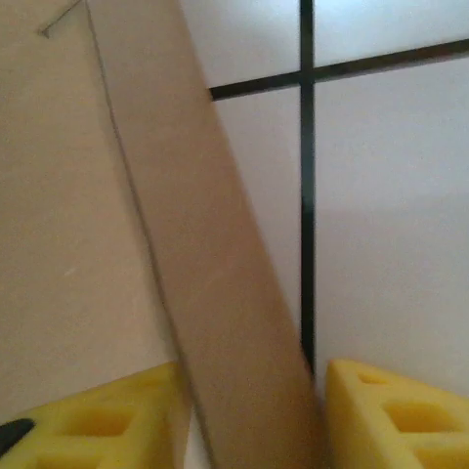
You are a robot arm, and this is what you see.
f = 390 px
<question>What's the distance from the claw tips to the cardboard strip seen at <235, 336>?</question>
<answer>approx. 0.6 inches</answer>
